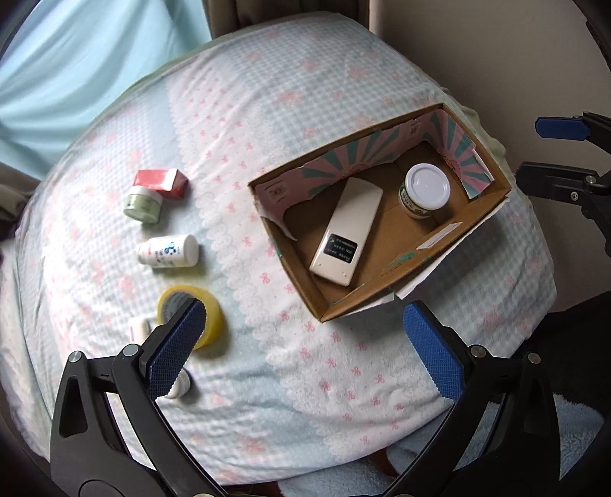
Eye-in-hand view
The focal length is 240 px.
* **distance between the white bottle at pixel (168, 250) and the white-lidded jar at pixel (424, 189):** 15 inches
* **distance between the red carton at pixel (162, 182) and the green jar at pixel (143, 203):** 2 inches
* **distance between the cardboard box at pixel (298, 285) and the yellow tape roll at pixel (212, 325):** 6 inches
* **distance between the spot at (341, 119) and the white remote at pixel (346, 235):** 9 inches
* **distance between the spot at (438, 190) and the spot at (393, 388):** 11 inches
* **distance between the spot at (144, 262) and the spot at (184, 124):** 11 inches
